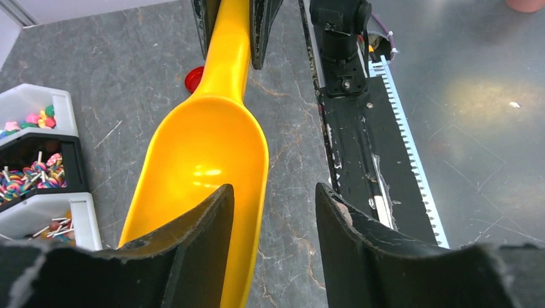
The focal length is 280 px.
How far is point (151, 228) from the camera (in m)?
0.128
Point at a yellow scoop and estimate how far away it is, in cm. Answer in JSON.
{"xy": [207, 151], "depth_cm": 15.0}
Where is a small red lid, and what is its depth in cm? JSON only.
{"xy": [189, 83], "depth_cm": 53.2}
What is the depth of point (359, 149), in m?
0.436
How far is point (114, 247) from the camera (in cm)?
41.4
